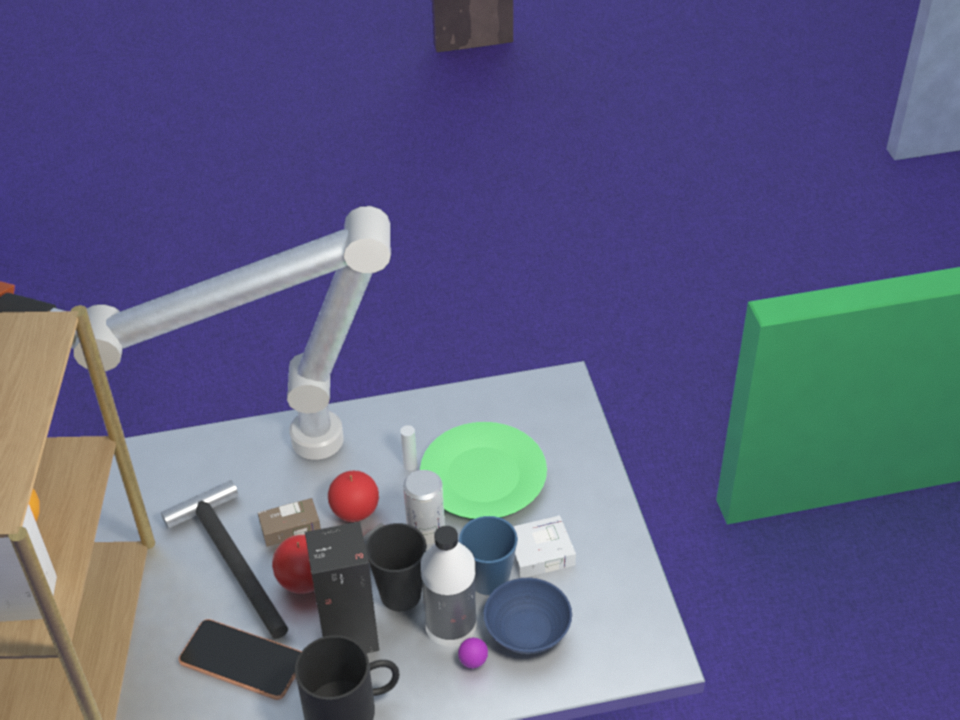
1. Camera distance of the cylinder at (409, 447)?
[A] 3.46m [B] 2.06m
B
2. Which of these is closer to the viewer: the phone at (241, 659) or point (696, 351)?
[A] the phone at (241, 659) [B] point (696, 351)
A
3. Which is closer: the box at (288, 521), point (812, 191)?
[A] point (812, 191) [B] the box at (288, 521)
B
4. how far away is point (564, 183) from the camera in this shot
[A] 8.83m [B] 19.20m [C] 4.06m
C
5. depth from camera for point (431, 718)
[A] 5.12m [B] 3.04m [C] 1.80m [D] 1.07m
C
